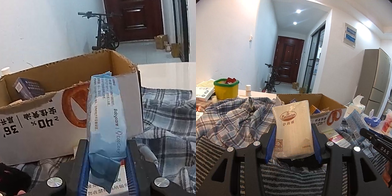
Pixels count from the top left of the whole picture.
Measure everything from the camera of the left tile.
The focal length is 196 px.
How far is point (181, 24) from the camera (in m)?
2.37
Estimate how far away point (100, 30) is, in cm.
231.3
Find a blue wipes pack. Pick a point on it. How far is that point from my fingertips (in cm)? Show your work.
Where the fingertips would meet: at (106, 149), depth ≈ 12.9 cm
Blue wipes pack: at (105, 118), depth ≈ 12.4 cm
Ahead = object depth - fingertip depth = 12.4 - 12.9 = -0.5 cm
Right of the fingertips ≈ 0.0 cm
Down from the fingertips ≈ -2.2 cm
Straight-line distance = √(ahead² + right² + down²) = √((-0.5)² + 0.0² + (-2.2)²) = 2.3 cm
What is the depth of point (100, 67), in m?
0.34
